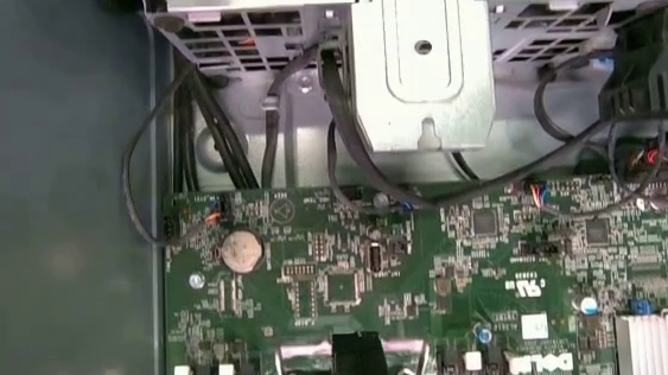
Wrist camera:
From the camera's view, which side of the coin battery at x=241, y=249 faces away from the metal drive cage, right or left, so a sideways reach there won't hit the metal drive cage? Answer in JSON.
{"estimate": "left"}
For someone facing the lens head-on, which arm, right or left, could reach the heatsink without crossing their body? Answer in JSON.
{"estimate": "left"}
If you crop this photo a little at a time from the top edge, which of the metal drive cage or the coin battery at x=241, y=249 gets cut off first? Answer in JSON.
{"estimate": "the metal drive cage"}
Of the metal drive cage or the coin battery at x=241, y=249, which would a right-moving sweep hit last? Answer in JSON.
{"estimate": "the metal drive cage"}
